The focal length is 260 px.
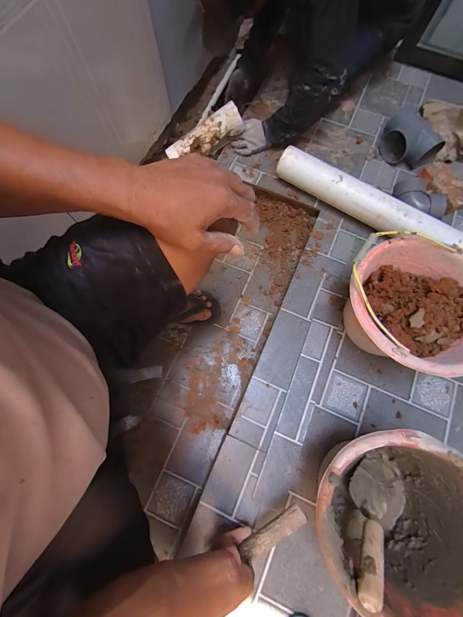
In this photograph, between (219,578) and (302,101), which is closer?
(219,578)

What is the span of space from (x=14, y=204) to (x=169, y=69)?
2.830 feet

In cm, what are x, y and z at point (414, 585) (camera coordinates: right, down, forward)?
(31.6, 47.9, 44.2)

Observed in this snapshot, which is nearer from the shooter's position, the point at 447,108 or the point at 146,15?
the point at 146,15

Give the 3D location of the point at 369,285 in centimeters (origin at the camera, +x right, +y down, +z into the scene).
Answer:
(34.6, -5.9, 64.1)

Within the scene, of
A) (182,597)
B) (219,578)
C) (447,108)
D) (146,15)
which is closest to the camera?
(182,597)

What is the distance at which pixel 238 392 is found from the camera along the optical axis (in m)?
0.715

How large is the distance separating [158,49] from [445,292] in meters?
1.011

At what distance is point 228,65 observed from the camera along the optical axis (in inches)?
42.33

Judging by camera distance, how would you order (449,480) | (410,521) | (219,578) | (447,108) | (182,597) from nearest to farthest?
(182,597) → (219,578) → (449,480) → (410,521) → (447,108)

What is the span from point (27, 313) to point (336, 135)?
104.2cm

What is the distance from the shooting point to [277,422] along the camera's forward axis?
2.033 ft

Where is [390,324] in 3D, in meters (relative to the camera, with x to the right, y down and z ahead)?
(0.352, 0.036, 0.565)

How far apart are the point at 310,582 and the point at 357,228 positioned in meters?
0.877

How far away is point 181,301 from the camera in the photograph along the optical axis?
0.395m

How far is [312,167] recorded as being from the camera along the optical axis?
2.394 feet

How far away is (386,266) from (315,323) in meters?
0.216

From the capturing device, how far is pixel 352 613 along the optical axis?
515mm

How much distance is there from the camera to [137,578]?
0.315 meters

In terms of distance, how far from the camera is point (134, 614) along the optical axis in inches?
11.25

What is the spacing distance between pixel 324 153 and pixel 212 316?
0.669 meters

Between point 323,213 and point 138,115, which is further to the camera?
point 138,115

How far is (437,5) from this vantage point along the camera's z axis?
86.8 cm
